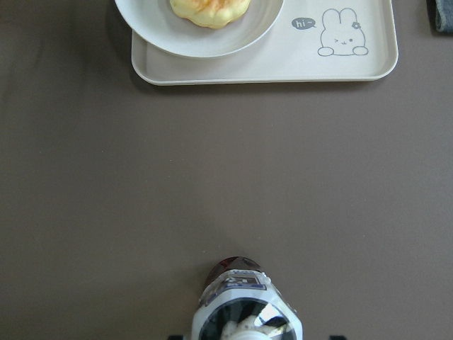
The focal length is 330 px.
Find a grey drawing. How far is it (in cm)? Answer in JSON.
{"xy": [340, 38], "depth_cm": 39.0}
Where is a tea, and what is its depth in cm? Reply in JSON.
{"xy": [243, 311], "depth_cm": 16.9}
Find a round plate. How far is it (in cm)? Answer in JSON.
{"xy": [148, 20], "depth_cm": 38.0}
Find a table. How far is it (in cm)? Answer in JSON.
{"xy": [107, 212], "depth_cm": 35.5}
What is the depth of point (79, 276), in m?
0.343
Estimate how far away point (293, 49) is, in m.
0.387
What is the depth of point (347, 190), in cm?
35.9
